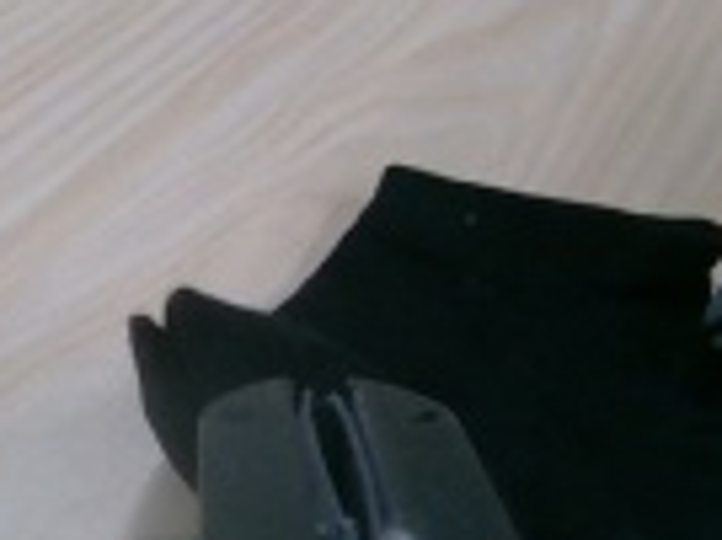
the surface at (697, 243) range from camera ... 25.2 cm
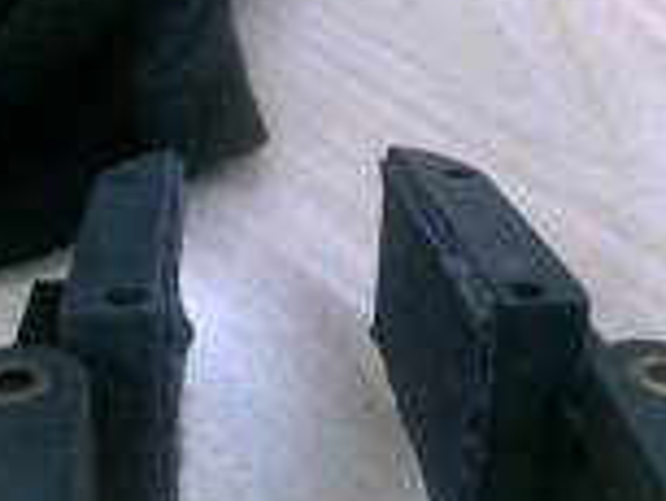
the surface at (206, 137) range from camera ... 12.2 cm
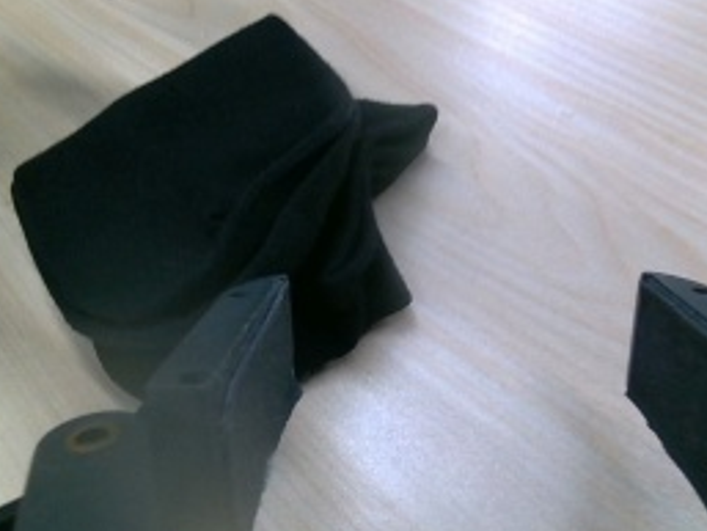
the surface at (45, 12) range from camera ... 23.9 cm
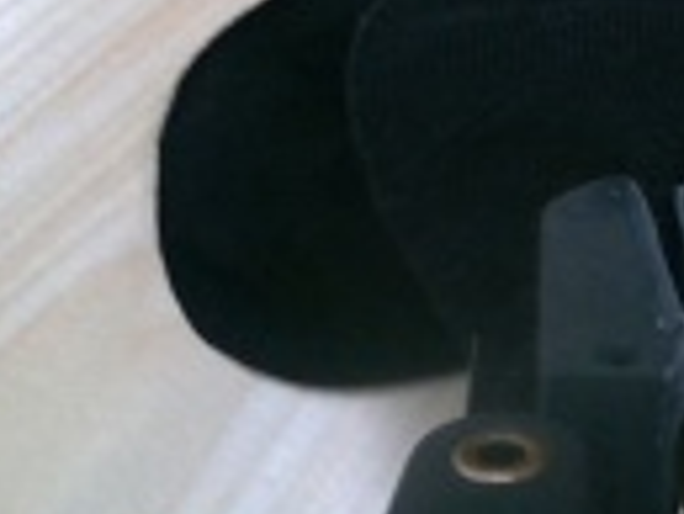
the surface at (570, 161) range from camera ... 11.8 cm
